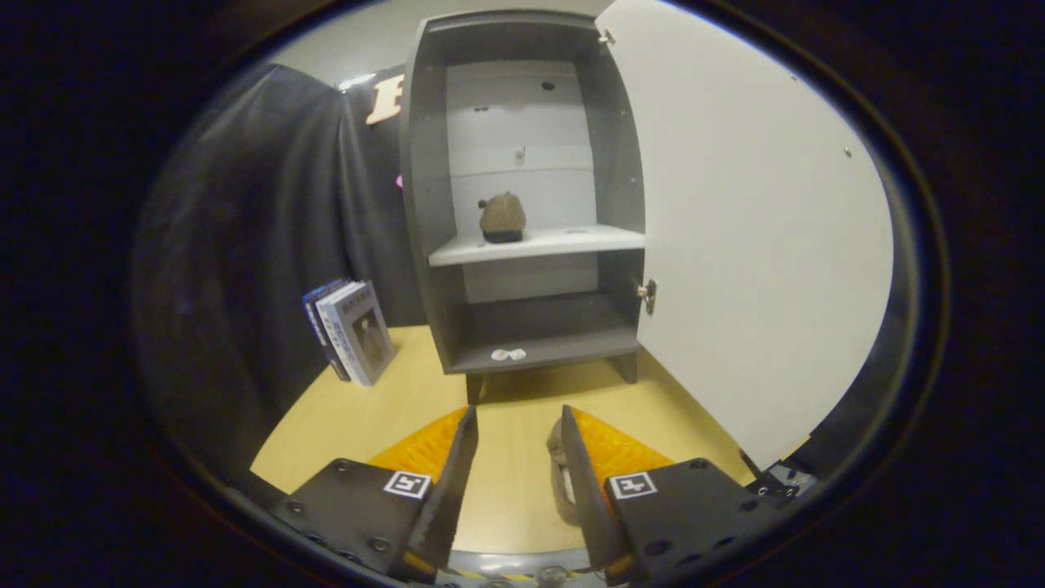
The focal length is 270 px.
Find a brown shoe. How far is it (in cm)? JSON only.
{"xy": [500, 219], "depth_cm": 37.9}
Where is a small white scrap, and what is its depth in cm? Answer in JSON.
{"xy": [504, 354], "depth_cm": 43.1}
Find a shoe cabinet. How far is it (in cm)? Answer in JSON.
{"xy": [424, 188], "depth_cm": 35.4}
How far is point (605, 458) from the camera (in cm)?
8.6
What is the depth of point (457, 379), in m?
0.542
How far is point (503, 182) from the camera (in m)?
0.576
